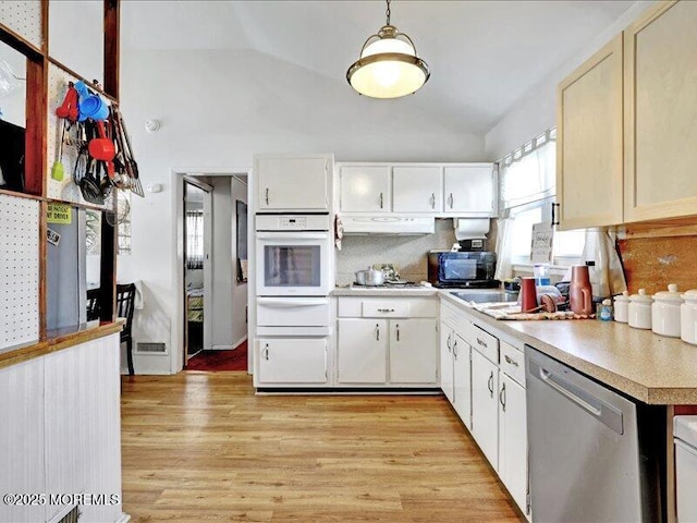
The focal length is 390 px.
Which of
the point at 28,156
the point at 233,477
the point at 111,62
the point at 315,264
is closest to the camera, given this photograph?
the point at 28,156

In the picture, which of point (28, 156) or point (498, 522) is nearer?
point (28, 156)

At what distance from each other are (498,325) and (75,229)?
6.13 ft

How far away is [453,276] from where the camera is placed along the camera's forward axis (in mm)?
3561

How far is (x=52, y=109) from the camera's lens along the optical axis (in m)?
1.39

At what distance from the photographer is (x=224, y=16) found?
128 inches

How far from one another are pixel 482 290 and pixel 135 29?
3.83m

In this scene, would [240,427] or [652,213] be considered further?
[240,427]

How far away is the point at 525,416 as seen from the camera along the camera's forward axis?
5.47ft

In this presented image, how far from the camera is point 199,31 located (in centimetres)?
349

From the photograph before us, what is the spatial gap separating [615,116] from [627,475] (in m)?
1.30

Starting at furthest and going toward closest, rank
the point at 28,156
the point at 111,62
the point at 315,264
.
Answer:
the point at 315,264 > the point at 111,62 > the point at 28,156

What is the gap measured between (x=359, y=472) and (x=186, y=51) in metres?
3.96

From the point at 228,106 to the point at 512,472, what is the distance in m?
3.81

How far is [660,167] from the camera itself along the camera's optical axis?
4.42ft

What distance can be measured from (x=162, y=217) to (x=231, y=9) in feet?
6.53

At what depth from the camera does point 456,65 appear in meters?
2.93

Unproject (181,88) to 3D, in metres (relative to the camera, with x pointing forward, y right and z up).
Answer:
(3.87, -1.66, 1.71)

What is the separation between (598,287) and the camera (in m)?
2.03

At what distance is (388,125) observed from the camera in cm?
396

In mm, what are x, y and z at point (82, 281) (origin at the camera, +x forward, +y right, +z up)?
(1567, -1069, -81)

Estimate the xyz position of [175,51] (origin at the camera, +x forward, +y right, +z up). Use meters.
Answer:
(3.80, -1.68, 2.04)

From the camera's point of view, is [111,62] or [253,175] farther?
[253,175]
